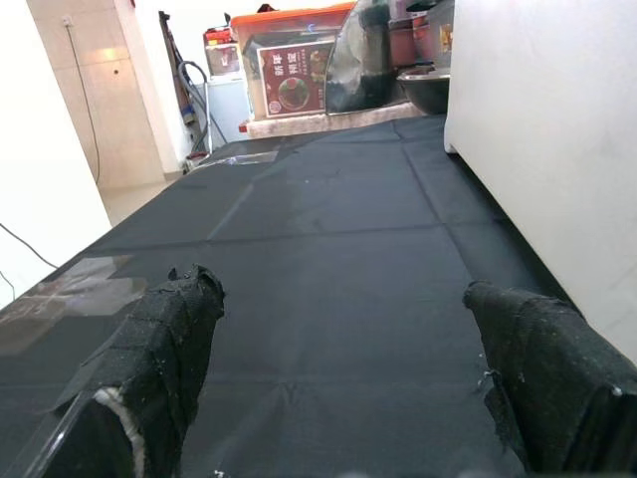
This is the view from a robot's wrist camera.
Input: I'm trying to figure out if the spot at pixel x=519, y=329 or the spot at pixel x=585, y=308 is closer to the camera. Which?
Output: Checking the spot at pixel x=519, y=329 against the spot at pixel x=585, y=308, the one with less depth is the spot at pixel x=519, y=329.
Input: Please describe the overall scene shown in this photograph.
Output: The view looks along a surface draped in a dark, creased covering, with two black-wrapped gripper fingers in the foreground. A large white object stands on the right, and various containers are gathered at the far end. Tiled surfaces and a hanging cable can be seen in the background on the left.
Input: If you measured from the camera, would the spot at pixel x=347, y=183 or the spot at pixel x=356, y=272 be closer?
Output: Between the spot at pixel x=347, y=183 and the spot at pixel x=356, y=272, the one closer to the camera is the spot at pixel x=356, y=272.
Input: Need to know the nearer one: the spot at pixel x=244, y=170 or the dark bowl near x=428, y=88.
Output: Between the spot at pixel x=244, y=170 and the dark bowl near x=428, y=88, the one more in the foreground is the spot at pixel x=244, y=170.
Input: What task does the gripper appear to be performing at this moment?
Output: No clear task; the gripper is empty
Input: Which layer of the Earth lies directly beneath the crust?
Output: The mantle
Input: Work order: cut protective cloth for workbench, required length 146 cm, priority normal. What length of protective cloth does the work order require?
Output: The work order requires a length of 146 cm.
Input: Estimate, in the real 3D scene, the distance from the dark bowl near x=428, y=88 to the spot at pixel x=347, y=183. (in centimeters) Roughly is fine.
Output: As the crow flies, the dark bowl near x=428, y=88 to the spot at pixel x=347, y=183 is 38cm.
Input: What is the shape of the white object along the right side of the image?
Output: The white object appears boxy, with a flat side and straight edges.
